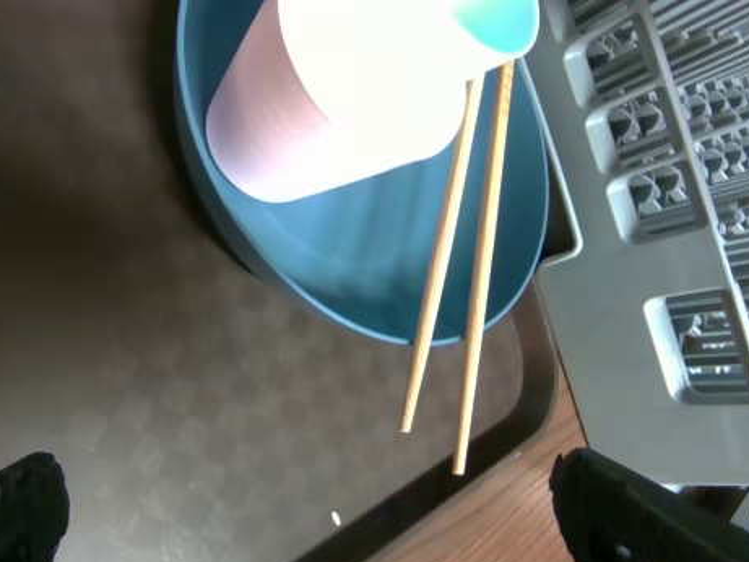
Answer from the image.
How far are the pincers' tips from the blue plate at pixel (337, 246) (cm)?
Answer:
16.7
